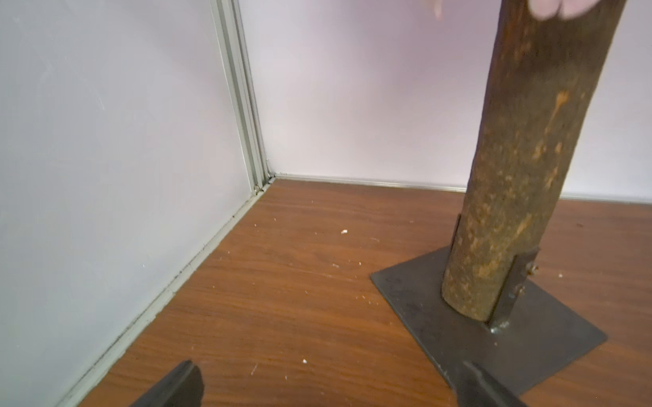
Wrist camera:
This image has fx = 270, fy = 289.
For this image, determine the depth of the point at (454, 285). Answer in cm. approx. 23.5 cm
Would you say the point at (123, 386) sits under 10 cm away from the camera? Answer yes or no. no
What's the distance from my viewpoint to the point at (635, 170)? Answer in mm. approx. 386 mm
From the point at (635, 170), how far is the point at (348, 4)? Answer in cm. approx. 46.9 cm
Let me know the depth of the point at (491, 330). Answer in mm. approx. 226 mm
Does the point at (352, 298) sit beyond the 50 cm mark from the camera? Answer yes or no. no
